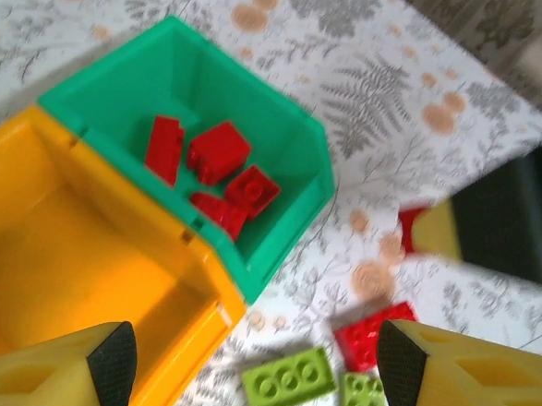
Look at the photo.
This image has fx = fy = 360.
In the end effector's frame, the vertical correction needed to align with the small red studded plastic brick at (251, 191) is 4.2 cm down.
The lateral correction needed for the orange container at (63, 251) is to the left.
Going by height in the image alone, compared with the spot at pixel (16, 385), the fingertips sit higher.
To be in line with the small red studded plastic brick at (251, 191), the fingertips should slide 0.1 cm left.
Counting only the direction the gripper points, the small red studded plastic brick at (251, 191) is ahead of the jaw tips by 19.3 cm.
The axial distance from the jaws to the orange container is 14.5 cm.
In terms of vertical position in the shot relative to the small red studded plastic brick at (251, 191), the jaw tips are further down.
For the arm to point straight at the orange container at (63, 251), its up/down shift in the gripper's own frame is 6.8 cm down.
